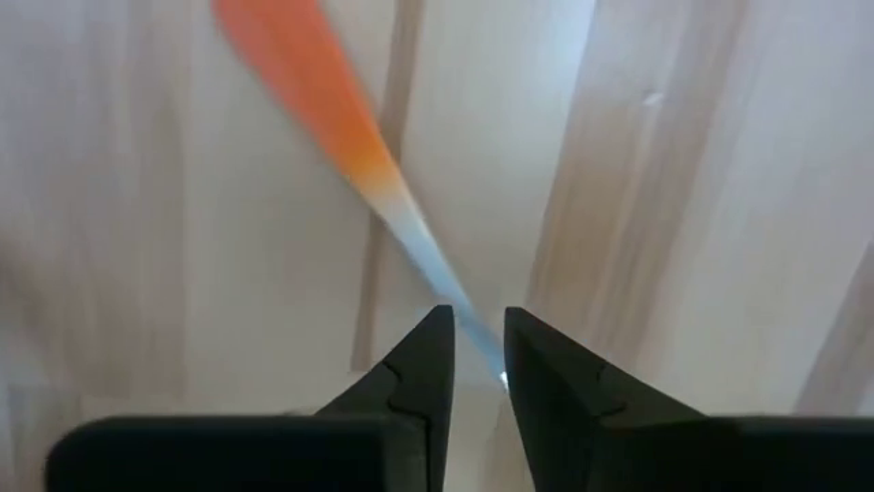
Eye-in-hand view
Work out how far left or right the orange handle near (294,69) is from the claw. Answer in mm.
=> Left by 46 mm.
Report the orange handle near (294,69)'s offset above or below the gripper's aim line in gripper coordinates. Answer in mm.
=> Up by 59 mm.
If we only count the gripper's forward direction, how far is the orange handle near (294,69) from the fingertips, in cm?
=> 2.0 cm.
